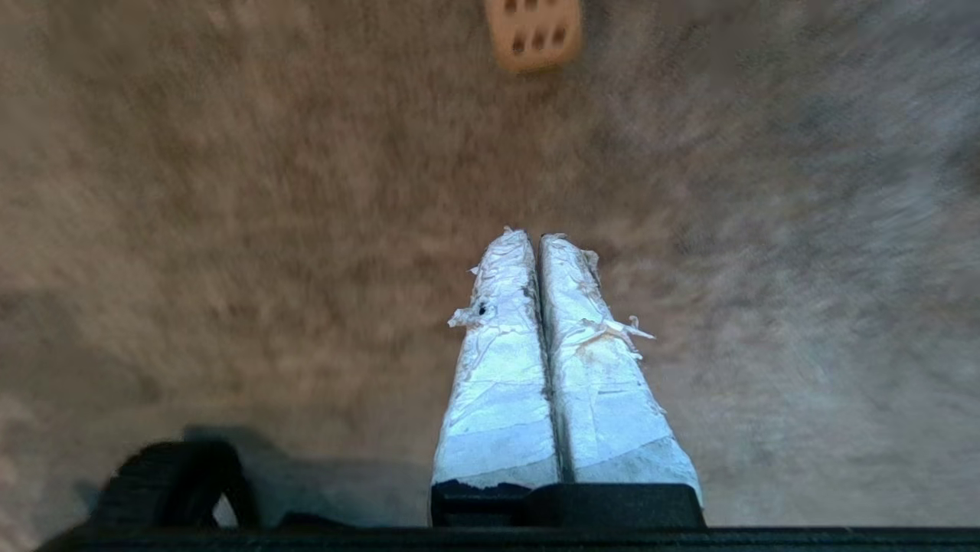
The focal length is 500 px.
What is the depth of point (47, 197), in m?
0.38
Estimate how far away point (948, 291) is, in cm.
38.7
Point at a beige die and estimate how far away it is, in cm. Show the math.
Location: (534, 30)
Endpoints: (491, 36), (581, 36)
Size in the image = 581 − 491 = 90 px
Physical size ≈ 5.1 cm
Depth = focal length × physical size ÷ size in the image = 500 × 5.1 ÷ 90 = 28.3 cm
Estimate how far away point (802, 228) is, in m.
0.37
